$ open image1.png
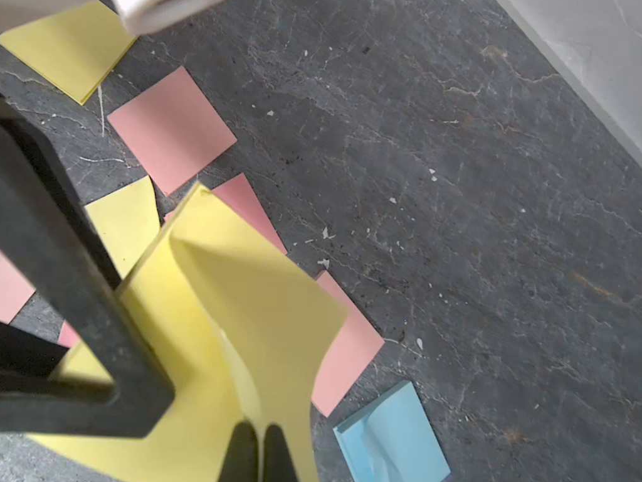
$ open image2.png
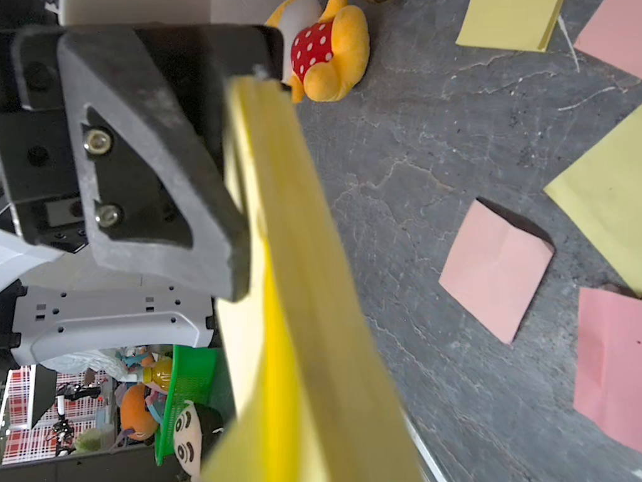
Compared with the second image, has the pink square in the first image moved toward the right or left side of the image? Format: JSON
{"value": "left"}
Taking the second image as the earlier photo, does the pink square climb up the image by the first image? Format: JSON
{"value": "yes"}
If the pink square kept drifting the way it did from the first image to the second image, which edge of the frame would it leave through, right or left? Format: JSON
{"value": "right"}
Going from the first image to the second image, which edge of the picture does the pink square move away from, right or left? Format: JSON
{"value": "left"}
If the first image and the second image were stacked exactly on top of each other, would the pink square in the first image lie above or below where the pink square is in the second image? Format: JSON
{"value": "above"}
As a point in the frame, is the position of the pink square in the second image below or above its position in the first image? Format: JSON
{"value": "below"}
